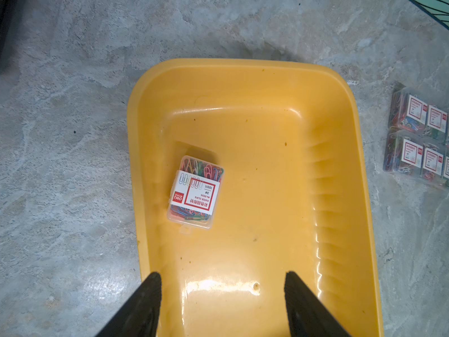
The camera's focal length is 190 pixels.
In which direction and by how much should the end effector translate sideways to align with the shallow yellow-orange plastic tray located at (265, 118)? No need to be exact. Use a full sentence.
The horizontal offset in the image from the tool tip to the shallow yellow-orange plastic tray is 6 centimeters to the right.
From the gripper's perspective, how far above or below its aim is the shallow yellow-orange plastic tray? No need to be exact. Use a full sentence.
Viewed through the wrist-mounted camera, the shallow yellow-orange plastic tray is displaced vertically from the gripper's boresight by 3 centimeters up.
How far should the end effector advance along its axis to be level with the shallow yellow-orange plastic tray? No need to be exact. Use a full sentence.
The fingertips would draw level with the shallow yellow-orange plastic tray after a forward move of 21 centimeters.
